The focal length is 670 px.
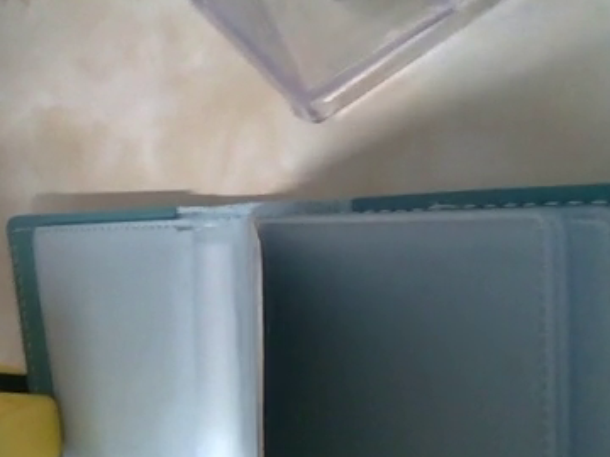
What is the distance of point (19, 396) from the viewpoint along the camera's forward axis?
0.16m

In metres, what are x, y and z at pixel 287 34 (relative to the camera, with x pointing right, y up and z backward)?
(-0.004, 0.037, -0.131)

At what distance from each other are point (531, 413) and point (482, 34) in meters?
0.06

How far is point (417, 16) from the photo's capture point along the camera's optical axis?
11.6cm

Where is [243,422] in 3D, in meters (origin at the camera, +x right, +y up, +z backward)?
(-0.012, -0.037, -0.124)

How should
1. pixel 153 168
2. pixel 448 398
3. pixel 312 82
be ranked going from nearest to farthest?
pixel 448 398, pixel 312 82, pixel 153 168

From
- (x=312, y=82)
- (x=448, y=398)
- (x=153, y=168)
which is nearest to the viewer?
(x=448, y=398)

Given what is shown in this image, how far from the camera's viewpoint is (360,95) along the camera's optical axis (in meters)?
0.12

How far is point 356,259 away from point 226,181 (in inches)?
1.73

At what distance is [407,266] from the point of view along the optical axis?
0.343 feet

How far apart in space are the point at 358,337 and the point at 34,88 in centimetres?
12.2

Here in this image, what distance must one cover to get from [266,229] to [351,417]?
3.5 centimetres

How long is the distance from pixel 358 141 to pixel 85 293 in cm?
7.0

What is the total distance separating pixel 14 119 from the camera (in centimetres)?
18.5

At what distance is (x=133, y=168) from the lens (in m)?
0.16

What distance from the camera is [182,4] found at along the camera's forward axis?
14.7 centimetres

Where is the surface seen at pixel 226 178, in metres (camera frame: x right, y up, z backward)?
(-0.017, 0.010, -0.141)

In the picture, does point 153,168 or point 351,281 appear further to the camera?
point 153,168

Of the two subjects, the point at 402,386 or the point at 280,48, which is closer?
the point at 402,386

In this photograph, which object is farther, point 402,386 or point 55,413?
point 55,413

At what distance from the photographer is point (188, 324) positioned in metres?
0.13

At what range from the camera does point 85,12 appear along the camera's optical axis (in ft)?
0.54

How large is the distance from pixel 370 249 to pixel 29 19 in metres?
0.13
